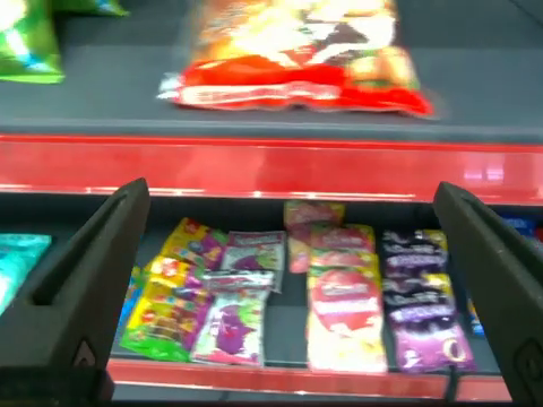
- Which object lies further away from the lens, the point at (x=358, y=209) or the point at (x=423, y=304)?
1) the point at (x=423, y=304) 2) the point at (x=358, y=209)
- 2) the point at (x=358, y=209)
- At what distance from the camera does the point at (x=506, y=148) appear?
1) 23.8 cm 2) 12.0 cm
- 1) 23.8 cm
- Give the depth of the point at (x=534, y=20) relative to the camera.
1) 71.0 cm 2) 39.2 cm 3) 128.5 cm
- 2) 39.2 cm
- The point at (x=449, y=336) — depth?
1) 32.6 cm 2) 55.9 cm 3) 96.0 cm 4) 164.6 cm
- 2) 55.9 cm
